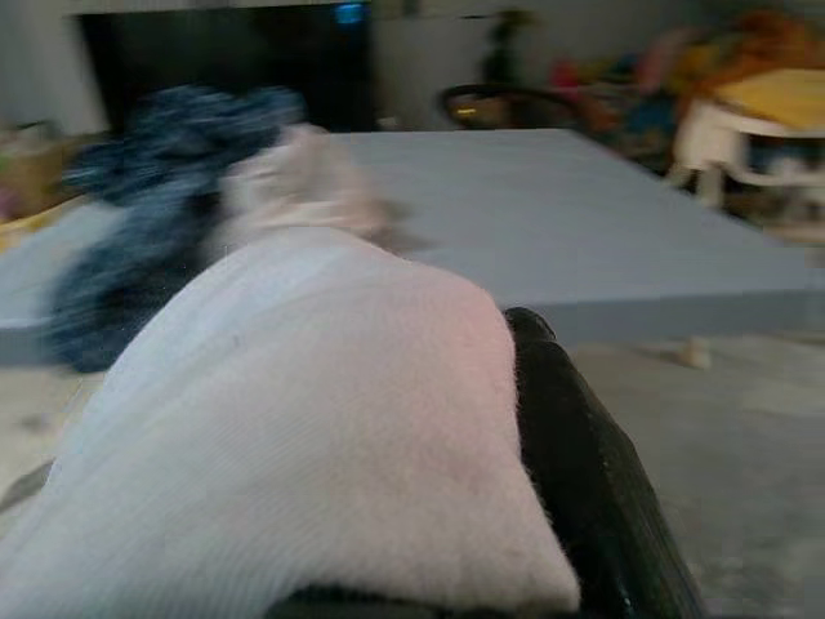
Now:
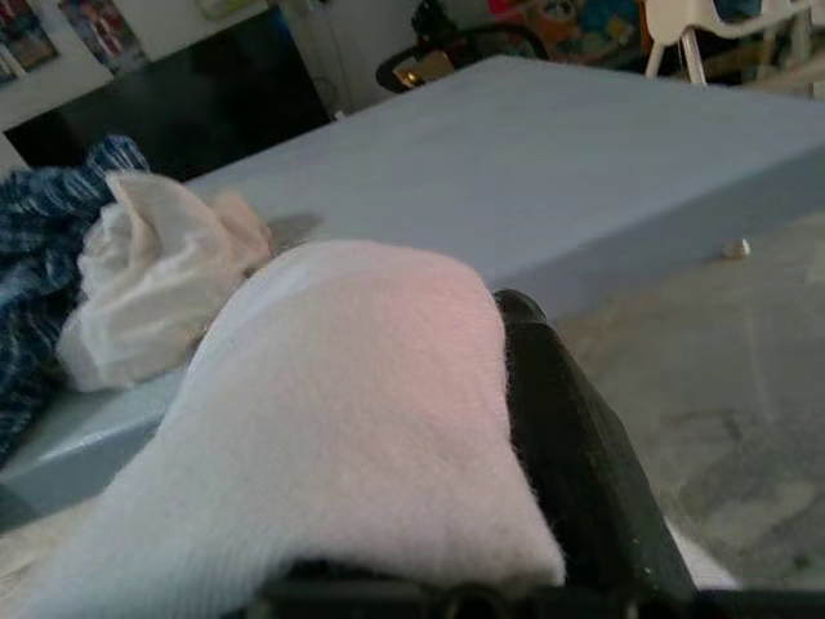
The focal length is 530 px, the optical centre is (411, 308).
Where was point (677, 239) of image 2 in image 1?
[702, 319]
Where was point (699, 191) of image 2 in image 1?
[727, 292]
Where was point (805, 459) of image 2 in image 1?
[699, 547]
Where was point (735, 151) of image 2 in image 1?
[756, 275]
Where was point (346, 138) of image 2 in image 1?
[425, 151]
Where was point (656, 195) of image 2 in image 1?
[697, 285]
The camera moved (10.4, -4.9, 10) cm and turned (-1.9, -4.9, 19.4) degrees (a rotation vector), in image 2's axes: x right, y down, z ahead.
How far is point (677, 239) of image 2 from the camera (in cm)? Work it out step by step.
Match in image 1: (702, 319)
Lens distortion: small
With the camera's turn undone = (702, 319) rotated by (1.9, 4.9, -19.4) degrees = (747, 191)
Shift in x = 747 − 677 = 70 px
Pixels from centre = 747 − 411 = 336 px
Depth = (focal length × move right − pixels from centre × move ahead) / shift = (530 × 10.4 − 336 × 10) / 70 = (5512 − 3360) / 70 = 2152 / 70 = 30.7 cm
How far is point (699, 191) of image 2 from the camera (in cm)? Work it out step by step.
Match in image 1: (727, 292)
Lens distortion: small
With the camera's turn undone = (727, 292) rotated by (1.9, 4.9, -19.4) degrees = (765, 155)
Shift in x = 765 − 699 = 66 px
Pixels from centre = 765 − 411 = 354 px
Depth = (focal length × move right − pixels from centre × move ahead) / shift = (530 × 10.4 − 354 × 10) / 66 = (5512 − 3540) / 66 = 1972 / 66 = 29.9 cm
